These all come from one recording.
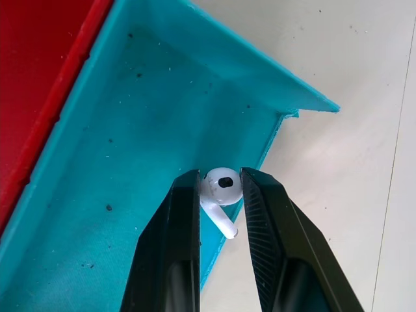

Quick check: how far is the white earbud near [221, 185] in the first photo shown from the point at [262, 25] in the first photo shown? 7.1 centimetres.
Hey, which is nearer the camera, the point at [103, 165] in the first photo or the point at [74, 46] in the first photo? The point at [74, 46] in the first photo.
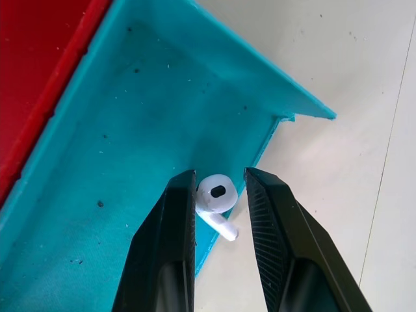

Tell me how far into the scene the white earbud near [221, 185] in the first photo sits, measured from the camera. 10.0 centimetres.
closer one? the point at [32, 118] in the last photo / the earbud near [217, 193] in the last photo The point at [32, 118] in the last photo.
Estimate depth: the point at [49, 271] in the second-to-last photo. 10.3 centimetres.
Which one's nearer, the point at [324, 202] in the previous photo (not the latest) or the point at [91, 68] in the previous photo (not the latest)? The point at [91, 68] in the previous photo (not the latest).
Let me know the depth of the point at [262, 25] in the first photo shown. 11.0 centimetres.
